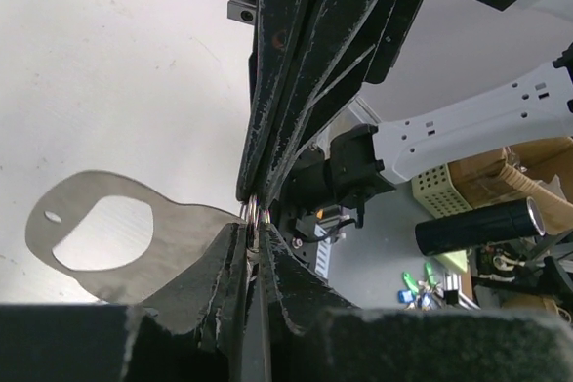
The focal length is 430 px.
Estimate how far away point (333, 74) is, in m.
0.161
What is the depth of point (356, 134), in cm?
53.2
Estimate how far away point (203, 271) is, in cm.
9.7
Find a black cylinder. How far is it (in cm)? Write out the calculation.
Pixel: (505, 222)
Opposite edges: (475, 210), (482, 245)
Size in the image = sqrt((482 - 475)^2 + (245 - 210)^2) = 36 px
Physical size ≈ 6.6 cm
Depth = focal length * physical size / size in the image = 430 * 6.6 / 36 = 78.8 cm
